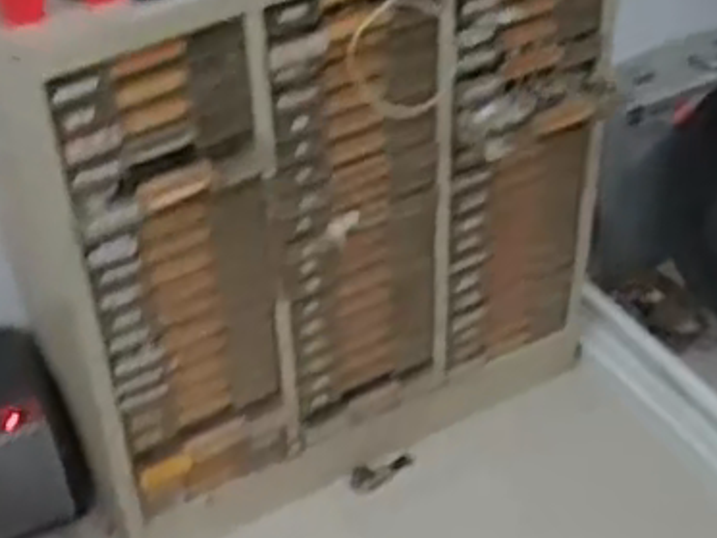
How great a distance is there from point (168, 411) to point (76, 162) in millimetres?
439

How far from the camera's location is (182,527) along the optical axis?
1775mm

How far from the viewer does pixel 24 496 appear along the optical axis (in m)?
1.815

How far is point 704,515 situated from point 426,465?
0.427m

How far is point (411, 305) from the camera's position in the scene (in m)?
1.794

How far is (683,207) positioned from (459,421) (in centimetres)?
68.5

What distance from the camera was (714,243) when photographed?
92.11 inches

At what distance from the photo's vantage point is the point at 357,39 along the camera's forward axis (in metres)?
1.460

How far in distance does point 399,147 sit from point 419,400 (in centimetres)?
47.6

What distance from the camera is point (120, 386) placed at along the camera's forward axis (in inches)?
61.97

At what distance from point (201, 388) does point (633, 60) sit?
1.009 m

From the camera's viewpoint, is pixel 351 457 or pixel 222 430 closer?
pixel 222 430

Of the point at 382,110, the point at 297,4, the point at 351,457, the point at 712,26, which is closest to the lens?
the point at 297,4

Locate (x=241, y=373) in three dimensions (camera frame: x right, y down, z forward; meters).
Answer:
(-0.160, 0.143, 1.688)

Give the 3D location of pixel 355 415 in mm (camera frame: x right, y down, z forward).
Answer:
(-5, 223, 1878)

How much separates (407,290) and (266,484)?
36.6 cm

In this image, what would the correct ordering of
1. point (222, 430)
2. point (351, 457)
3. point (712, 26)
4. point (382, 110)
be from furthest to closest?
point (712, 26), point (351, 457), point (222, 430), point (382, 110)

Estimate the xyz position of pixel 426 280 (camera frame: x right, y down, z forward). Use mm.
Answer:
(98, 17, 1785)

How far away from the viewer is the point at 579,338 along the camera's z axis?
6.660 ft

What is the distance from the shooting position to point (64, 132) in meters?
1.322

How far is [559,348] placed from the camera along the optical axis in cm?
200.8

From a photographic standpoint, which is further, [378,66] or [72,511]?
[72,511]

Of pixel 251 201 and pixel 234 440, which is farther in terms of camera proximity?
pixel 234 440
